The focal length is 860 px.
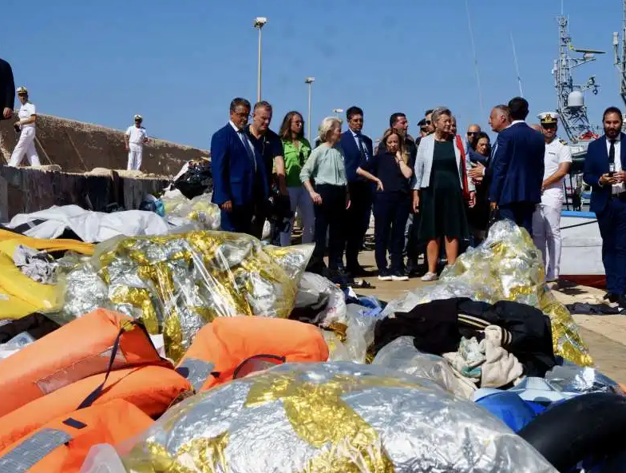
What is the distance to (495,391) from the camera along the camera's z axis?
3232mm

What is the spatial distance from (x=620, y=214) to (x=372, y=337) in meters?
4.37

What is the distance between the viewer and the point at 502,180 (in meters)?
7.90

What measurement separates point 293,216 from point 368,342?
4587mm

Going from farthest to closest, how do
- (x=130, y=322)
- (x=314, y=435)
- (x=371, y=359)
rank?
(x=371, y=359) → (x=130, y=322) → (x=314, y=435)

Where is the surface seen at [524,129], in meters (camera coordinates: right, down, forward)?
(1.93, -0.97, 7.85)

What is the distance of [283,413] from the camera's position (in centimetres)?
227

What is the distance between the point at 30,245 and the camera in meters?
5.25

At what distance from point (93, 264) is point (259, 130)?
367 centimetres

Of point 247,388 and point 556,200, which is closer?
point 247,388

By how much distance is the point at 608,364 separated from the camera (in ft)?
16.8

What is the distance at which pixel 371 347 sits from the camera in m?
4.23

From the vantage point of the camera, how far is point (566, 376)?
3.62 metres

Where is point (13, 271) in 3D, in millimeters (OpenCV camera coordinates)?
(-1569, 182, 4507)

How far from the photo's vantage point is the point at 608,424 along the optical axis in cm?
257

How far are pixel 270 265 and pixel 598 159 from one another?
15.0ft

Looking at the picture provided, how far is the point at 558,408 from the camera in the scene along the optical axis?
264 centimetres

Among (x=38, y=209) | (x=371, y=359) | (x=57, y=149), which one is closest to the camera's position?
(x=371, y=359)

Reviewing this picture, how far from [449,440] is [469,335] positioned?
1.67m

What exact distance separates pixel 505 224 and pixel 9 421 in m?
3.49

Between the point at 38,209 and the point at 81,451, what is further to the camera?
the point at 38,209

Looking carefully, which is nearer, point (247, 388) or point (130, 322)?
point (247, 388)

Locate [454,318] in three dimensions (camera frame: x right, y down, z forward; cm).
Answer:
(63, 36, 382)
